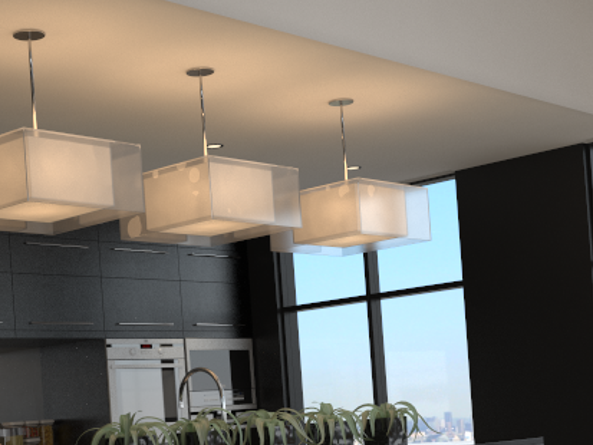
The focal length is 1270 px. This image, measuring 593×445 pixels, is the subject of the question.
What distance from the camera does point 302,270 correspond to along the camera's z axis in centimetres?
913

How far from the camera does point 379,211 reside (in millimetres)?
5863

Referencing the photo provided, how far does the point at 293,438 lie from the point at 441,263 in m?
3.47

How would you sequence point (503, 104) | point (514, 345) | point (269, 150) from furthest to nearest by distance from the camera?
1. point (514, 345)
2. point (269, 150)
3. point (503, 104)

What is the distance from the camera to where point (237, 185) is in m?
5.15

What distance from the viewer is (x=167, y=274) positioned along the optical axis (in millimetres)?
8682

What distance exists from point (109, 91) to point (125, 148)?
3.39 ft

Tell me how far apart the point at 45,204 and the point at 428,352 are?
428 cm

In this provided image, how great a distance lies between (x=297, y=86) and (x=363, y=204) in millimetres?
617

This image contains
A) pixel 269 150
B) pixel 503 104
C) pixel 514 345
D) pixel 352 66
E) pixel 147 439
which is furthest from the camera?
pixel 514 345

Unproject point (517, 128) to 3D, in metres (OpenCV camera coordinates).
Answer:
(1.20, -0.50, 7.14)

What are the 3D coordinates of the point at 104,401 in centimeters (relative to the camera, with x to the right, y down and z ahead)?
(-125, 115, 813)

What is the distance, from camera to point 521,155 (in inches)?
312

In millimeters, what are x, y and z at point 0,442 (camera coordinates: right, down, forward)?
(-1962, 1448, 8216)

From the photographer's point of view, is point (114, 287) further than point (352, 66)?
Yes

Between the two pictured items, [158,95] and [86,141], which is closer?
[86,141]

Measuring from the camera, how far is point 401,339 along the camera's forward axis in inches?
335

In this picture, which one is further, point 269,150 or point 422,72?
point 269,150

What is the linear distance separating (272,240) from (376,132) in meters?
1.17

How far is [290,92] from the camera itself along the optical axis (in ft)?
19.6

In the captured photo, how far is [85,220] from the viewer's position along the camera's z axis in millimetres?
4952

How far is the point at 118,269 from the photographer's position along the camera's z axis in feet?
27.4

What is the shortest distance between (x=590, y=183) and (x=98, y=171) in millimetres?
3916
